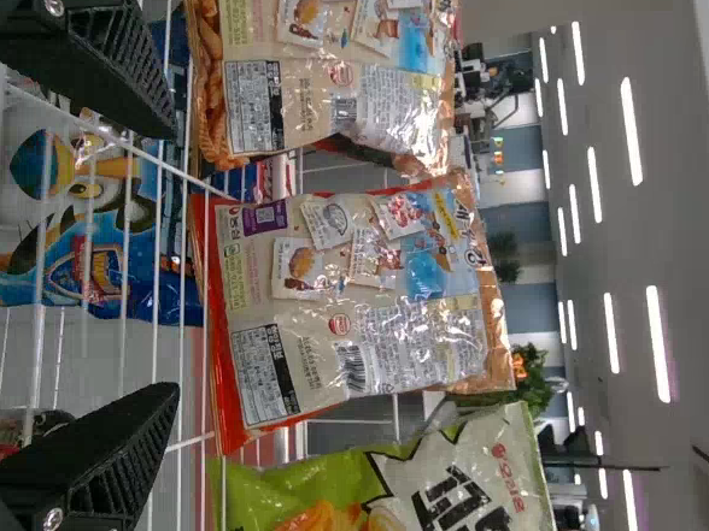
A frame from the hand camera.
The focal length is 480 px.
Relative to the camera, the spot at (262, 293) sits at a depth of 30.4 cm.
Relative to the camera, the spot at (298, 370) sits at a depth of 29.6 cm.
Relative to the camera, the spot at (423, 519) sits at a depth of 30.9 cm.
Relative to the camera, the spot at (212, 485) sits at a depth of 33.1 cm.
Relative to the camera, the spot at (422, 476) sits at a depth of 32.6 cm.
